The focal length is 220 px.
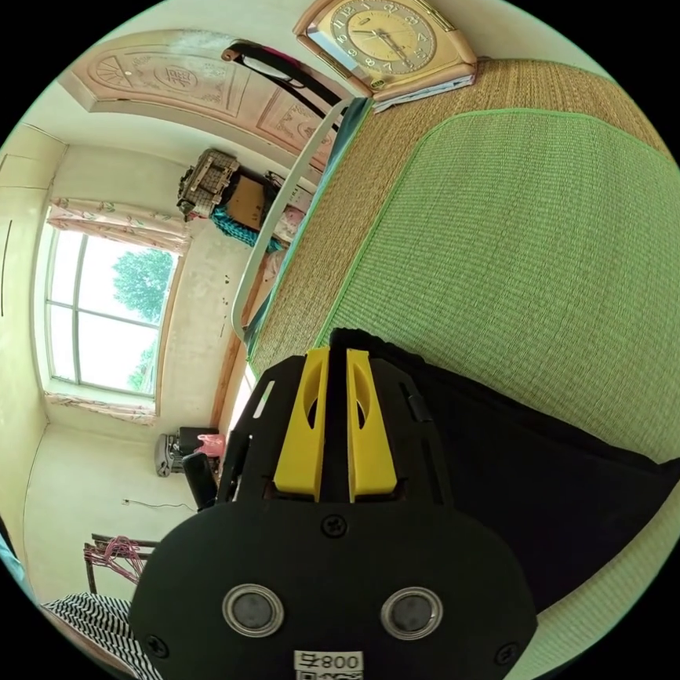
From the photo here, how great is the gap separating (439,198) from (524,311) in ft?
0.52

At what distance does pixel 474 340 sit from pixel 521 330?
0.129 feet

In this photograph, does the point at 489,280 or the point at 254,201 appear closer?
the point at 489,280

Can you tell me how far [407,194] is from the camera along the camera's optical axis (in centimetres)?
24.6

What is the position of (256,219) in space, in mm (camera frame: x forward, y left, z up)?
(1394, 590, 880)

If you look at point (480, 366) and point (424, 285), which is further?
point (424, 285)

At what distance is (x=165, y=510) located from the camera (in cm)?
163.5

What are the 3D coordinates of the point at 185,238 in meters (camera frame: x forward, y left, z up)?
(1.528, 1.336, 0.918)

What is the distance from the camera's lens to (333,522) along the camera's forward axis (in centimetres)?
4.3

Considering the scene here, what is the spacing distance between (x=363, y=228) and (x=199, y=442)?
2919 mm

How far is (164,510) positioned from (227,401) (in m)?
1.74

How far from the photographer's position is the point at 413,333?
206mm

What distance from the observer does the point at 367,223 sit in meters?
0.29

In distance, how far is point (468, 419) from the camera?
0.435 feet

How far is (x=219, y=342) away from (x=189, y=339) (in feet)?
1.11

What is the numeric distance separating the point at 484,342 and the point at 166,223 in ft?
7.32

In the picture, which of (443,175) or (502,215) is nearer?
(502,215)

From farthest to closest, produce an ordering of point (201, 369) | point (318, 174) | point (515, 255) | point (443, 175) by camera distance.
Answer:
1. point (201, 369)
2. point (318, 174)
3. point (443, 175)
4. point (515, 255)

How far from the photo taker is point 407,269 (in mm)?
227

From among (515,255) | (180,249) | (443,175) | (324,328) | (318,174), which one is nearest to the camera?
(515,255)

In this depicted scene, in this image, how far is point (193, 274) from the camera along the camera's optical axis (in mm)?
1777

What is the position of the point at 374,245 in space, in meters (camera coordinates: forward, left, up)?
(0.273, -0.045, 0.125)

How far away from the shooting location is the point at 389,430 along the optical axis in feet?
0.24
